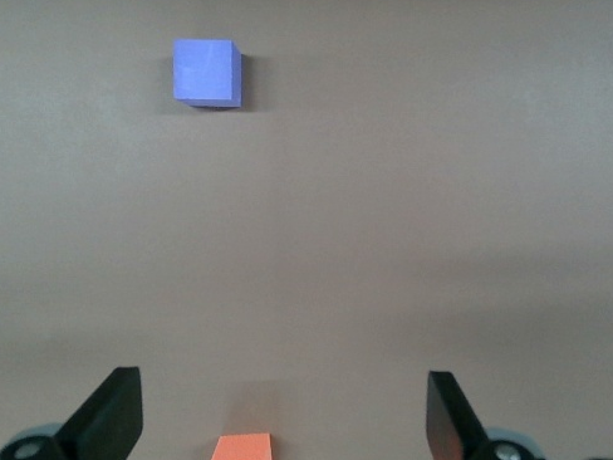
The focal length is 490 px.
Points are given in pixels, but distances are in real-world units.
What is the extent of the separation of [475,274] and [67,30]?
0.543 m

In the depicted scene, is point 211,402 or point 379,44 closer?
point 379,44

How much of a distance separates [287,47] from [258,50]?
33 mm

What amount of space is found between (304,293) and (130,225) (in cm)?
21.7

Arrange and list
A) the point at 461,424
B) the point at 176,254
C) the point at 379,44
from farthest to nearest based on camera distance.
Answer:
the point at 176,254 > the point at 379,44 > the point at 461,424

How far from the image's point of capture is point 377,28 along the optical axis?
532 millimetres

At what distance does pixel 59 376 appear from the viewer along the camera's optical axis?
59.4cm

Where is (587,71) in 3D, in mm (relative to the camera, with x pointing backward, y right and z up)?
(-532, 320, 181)

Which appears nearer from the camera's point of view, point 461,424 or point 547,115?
point 461,424

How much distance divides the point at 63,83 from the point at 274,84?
0.239 metres

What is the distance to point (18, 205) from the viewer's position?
567 millimetres

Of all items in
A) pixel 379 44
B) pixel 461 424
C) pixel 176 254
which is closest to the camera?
pixel 461 424

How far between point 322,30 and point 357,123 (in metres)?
0.111

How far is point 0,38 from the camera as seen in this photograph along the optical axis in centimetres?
54.2

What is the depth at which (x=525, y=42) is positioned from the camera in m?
0.530

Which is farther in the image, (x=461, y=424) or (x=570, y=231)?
(x=570, y=231)

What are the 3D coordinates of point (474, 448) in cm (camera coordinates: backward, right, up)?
(-11.5, 3.9, -5.1)

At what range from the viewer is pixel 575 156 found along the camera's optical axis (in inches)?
21.48

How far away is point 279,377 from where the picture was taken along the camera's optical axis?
58.9 centimetres

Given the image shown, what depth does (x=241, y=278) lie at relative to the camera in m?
0.573

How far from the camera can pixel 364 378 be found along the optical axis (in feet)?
1.924

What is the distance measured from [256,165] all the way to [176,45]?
0.500 feet

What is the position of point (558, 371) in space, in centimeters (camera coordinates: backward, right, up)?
(-58.0, 30.2, -16.9)
